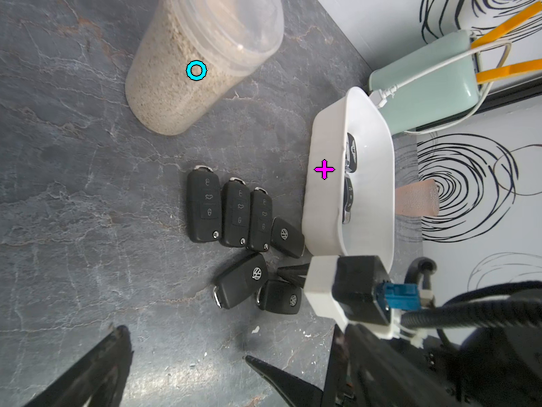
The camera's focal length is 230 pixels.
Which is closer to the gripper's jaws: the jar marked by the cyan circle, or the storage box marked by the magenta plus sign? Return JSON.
{"estimate": "jar"}
